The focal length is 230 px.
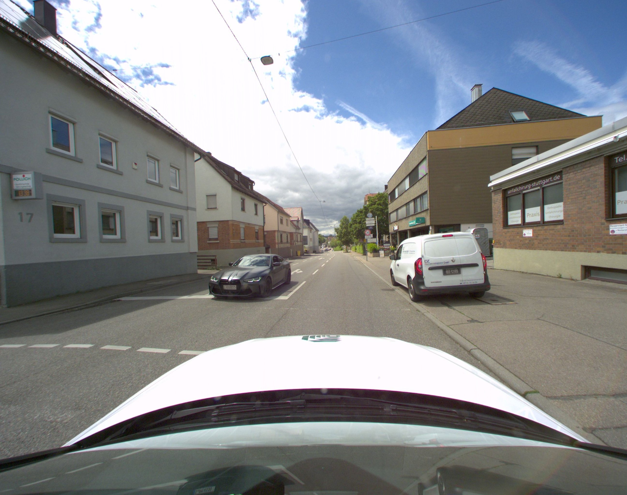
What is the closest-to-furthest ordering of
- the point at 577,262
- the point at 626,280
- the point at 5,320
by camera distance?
1. the point at 5,320
2. the point at 626,280
3. the point at 577,262

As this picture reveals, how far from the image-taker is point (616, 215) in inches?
260

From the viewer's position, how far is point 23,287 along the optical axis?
7380 millimetres

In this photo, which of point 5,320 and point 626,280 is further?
point 626,280

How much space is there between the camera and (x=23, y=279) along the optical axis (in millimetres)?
7405

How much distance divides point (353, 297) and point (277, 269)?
312 cm

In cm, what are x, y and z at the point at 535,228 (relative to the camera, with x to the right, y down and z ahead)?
(853, -68, 919)

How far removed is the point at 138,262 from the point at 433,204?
2089 cm

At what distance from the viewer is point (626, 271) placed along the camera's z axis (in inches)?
252

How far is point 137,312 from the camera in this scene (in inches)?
248

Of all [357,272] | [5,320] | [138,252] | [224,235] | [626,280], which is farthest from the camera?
[224,235]

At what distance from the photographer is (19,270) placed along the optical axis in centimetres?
731

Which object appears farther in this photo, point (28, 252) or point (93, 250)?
point (93, 250)

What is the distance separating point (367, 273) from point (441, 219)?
10.4 metres

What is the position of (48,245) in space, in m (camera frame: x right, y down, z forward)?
(-9.31, -0.02, 8.12)

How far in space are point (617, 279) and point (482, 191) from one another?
48.9 ft

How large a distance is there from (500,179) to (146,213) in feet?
57.1

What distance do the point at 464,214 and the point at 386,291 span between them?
51.3ft

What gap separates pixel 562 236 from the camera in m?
8.06

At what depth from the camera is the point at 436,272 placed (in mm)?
5856

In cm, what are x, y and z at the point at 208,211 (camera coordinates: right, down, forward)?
(-1006, -315, 2164)

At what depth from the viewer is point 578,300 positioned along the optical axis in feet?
17.4

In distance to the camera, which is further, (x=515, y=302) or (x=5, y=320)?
(x=5, y=320)
